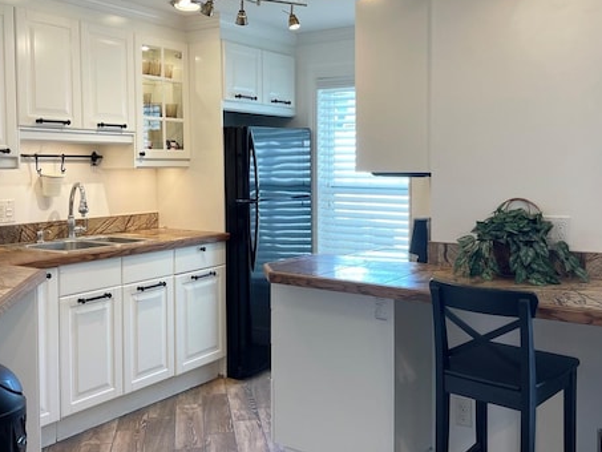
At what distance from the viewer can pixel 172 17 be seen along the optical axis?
3.91 metres

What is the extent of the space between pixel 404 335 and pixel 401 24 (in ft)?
4.29

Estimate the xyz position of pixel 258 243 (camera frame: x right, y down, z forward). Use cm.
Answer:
(-27, 11, 397)

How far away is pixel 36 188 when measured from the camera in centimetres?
361

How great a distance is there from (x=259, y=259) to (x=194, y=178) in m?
0.69

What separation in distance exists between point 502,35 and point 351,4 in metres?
1.47

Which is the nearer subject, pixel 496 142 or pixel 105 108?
pixel 496 142

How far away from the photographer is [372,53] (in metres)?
2.69

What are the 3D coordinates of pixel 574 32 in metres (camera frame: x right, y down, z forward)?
(1.01, -0.71, 2.21)

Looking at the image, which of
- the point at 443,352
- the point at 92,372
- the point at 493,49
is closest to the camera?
the point at 443,352

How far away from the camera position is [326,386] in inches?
101

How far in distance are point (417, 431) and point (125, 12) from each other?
9.21 ft

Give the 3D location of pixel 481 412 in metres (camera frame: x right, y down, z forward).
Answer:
(0.65, 0.67, 2.24)

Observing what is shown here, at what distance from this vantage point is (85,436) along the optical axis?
10.7 feet

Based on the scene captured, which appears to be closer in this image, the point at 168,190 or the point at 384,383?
the point at 384,383

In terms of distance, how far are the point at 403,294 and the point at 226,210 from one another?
2.01m

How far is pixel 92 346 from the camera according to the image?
3273 mm

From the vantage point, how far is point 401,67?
2.63m

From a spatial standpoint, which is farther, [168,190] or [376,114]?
[168,190]

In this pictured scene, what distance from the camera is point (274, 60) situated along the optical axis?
4324 mm

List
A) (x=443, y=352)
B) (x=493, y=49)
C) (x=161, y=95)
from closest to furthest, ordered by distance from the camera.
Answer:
(x=443, y=352) < (x=493, y=49) < (x=161, y=95)

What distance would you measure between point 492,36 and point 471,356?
4.09 feet

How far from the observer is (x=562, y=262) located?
2222 mm
